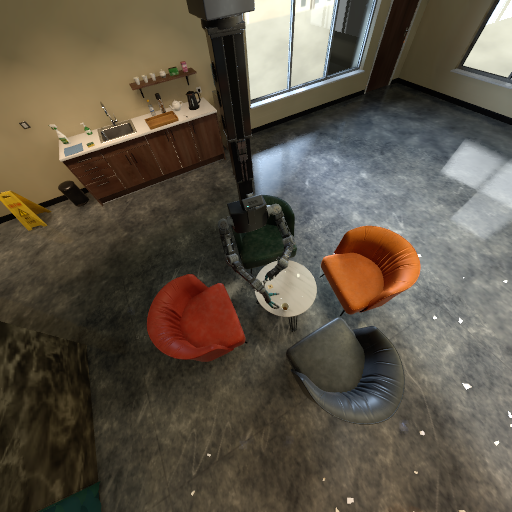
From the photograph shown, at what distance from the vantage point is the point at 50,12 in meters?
2.470

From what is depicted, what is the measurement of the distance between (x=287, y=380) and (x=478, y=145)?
17.689 feet

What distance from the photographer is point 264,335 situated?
2383 mm

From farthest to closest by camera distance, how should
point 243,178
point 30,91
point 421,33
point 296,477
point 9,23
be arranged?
point 421,33 → point 30,91 → point 9,23 → point 296,477 → point 243,178

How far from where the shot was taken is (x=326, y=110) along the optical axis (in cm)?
512.0

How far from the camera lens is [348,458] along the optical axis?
70.66 inches

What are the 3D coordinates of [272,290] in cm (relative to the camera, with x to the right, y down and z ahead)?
(16.0, 33.5, 207.7)

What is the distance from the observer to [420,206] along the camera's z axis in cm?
326.6

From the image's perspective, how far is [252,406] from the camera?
203.5 centimetres

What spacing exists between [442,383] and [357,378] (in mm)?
1003

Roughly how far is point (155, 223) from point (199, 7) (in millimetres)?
2969

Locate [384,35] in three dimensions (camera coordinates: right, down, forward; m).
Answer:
(2.775, -4.762, 4.622)

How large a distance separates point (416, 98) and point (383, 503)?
23.877 ft

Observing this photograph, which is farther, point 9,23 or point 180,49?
point 180,49

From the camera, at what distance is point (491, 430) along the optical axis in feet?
6.006

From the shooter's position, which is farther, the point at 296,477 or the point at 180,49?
the point at 180,49

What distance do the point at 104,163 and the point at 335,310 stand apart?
3.943 metres

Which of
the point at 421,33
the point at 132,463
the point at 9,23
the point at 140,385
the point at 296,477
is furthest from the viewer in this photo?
the point at 421,33

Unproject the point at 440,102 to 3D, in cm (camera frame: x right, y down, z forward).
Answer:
(428.1, -356.2, 496.5)

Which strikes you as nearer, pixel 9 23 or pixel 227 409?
pixel 227 409

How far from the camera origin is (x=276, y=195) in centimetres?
361.4

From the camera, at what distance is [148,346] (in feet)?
7.878

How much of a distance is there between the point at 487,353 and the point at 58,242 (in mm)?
5679
